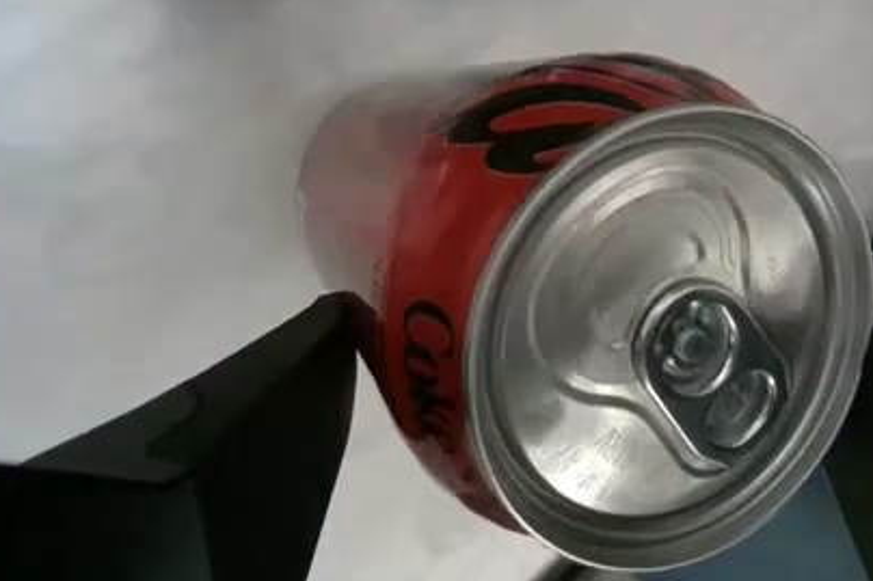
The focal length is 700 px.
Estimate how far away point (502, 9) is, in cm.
18.1
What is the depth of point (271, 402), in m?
0.07
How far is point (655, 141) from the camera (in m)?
0.07
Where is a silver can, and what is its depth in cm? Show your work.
Location: (670, 316)
Opposite edges: (536, 533), (801, 136)
Apparent size = √((801 − 536)² + (533 − 136)²) = 477 px
True size ≈ 5.2 cm
Distance = focal length × true size / apparent size = 700 × 5.2 / 477 = 7.6 cm
